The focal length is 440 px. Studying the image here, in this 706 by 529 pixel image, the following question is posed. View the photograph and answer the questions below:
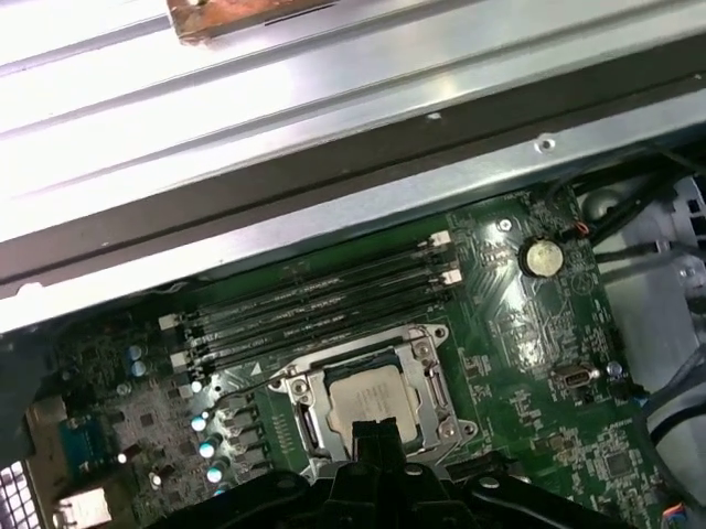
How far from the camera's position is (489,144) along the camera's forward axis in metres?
0.092

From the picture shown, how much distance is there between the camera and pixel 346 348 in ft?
0.783

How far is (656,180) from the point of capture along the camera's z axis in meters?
0.251

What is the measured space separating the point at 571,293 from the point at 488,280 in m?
0.048

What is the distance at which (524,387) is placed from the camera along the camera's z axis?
0.241 m

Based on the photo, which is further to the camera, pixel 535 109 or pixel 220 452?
pixel 220 452

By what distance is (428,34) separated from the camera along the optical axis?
0.878 feet

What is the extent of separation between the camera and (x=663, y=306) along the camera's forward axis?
10.12 inches

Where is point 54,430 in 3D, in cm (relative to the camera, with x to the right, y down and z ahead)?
(-15.3, 8.3, 22.3)

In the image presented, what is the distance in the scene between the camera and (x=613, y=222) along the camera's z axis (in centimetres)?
25.2

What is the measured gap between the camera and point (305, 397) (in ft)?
0.778

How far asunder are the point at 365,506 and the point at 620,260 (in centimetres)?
23.5

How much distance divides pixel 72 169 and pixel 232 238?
0.234 metres

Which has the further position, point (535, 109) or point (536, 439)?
point (536, 439)

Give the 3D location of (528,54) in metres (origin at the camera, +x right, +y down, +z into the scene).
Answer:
(0.111, -0.134, 0.270)

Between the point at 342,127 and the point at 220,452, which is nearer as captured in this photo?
the point at 220,452

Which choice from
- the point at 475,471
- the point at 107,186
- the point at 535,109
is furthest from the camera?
the point at 107,186

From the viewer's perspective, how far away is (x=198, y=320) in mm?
237

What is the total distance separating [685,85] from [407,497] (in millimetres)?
110

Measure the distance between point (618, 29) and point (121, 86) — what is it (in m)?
0.309

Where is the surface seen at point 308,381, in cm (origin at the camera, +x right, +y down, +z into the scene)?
(-2.3, 6.0, 23.4)

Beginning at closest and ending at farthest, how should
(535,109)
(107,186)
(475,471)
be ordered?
(535,109) → (475,471) → (107,186)

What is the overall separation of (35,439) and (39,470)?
0.015 m
